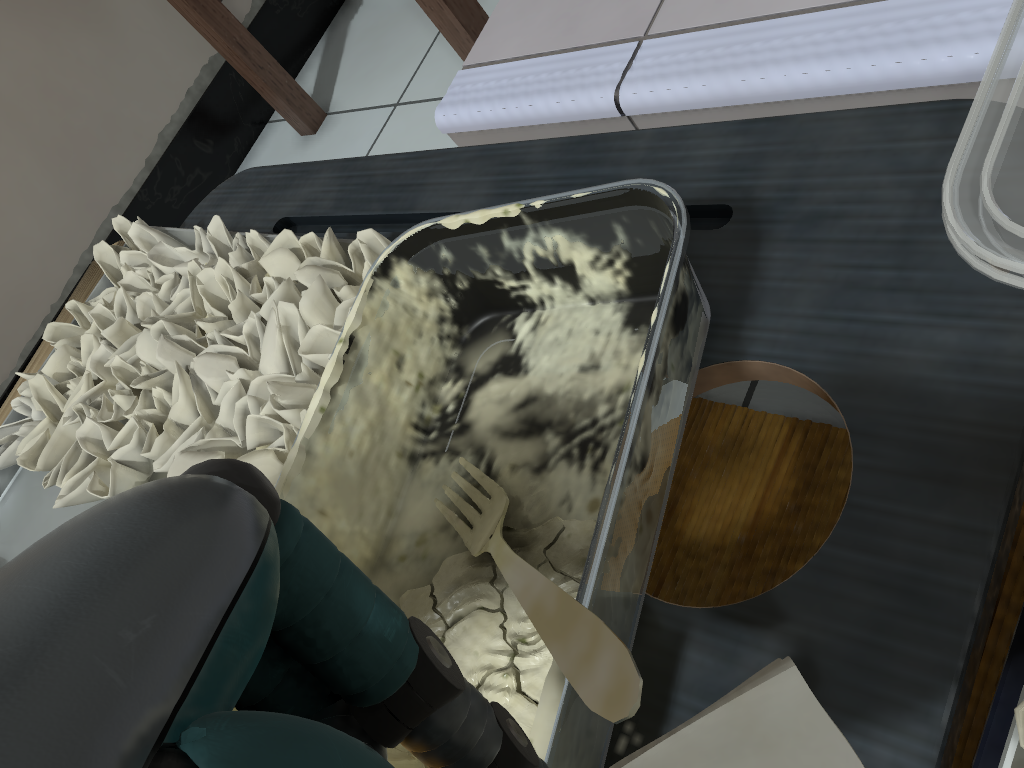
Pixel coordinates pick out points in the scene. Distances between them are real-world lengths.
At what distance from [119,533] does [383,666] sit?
0.178 ft

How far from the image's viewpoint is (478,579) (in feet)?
1.160

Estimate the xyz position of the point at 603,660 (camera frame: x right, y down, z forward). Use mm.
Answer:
(23, 70, 240)

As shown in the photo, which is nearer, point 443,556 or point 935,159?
point 935,159

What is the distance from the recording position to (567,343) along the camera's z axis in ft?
1.312

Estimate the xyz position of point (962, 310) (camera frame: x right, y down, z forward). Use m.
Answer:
(0.146, -0.024, 0.306)

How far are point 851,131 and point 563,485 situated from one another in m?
0.179

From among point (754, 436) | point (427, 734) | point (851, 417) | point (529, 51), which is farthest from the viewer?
point (529, 51)

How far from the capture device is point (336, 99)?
50.97 inches

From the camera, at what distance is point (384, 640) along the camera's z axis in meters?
0.151

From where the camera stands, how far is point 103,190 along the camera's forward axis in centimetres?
123.7

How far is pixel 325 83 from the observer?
4.405ft

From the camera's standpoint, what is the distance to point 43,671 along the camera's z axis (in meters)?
0.088

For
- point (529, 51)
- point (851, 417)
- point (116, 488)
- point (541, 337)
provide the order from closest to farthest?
point (851, 417), point (541, 337), point (116, 488), point (529, 51)

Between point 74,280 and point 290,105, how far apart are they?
359mm

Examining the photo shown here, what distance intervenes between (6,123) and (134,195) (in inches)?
6.78

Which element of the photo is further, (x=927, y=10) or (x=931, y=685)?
(x=927, y=10)

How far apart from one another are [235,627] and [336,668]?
0.042 meters

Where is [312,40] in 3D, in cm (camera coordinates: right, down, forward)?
(-30.1, -51.8, 142.7)

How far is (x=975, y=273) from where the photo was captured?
310mm

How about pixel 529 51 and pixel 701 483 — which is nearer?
pixel 701 483

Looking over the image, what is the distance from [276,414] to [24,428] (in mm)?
255

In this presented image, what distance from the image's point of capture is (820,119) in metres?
0.385
